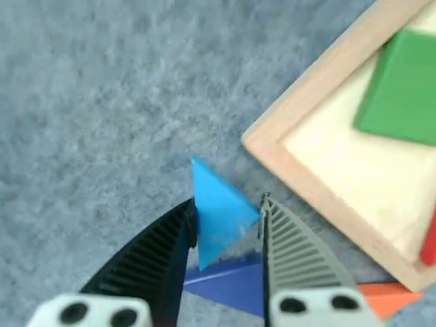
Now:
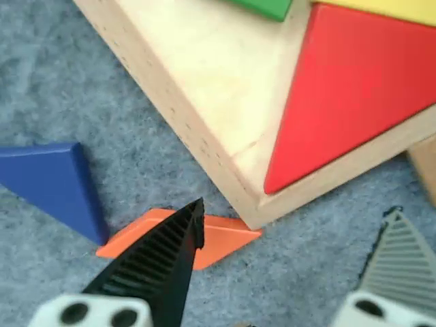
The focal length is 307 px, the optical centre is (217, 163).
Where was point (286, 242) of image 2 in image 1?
[434, 289]
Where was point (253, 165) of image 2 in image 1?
[409, 243]
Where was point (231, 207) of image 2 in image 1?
[387, 273]
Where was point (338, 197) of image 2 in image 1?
out of view
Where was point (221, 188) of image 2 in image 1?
[387, 268]
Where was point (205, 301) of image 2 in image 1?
out of view
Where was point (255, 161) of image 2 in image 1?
[411, 240]
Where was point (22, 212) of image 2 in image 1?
[212, 305]
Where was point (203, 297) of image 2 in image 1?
out of view
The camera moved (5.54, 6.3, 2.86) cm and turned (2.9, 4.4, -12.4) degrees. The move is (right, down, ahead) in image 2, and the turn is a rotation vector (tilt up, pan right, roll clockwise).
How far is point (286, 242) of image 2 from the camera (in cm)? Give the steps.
Same point in image 1: (434, 289)
Lens distortion: small
With the camera's turn undone = (434, 289) rotated by (-2.9, -4.4, 12.4) degrees = (373, 342)
Parallax in y = 342 - 242 = 100 px
Pixels from centre = 342 - 163 = 179 px
Depth = (focal length × move down - pixels from centre × move ahead) / parallax = (307 × 6.3 - 179 × 2.86) / 100 = (1934.1 - 511.94) / 100 = 1422.16 / 100 = 14.2 cm
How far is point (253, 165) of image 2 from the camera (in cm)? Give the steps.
Same point in image 1: (409, 243)
Lens distortion: small
With the camera's turn undone = (409, 243) rotated by (-2.9, -4.4, 12.4) degrees = (358, 292)
Parallax in y = 292 - 165 = 127 px
Pixels from centre = 292 - 163 = 129 px
Depth = (focal length × move down - pixels from centre × move ahead) / parallax = (307 × 6.3 - 129 × 2.86) / 127 = (1934.1 - 368.94) / 127 = 1565.16 / 127 = 12.3 cm
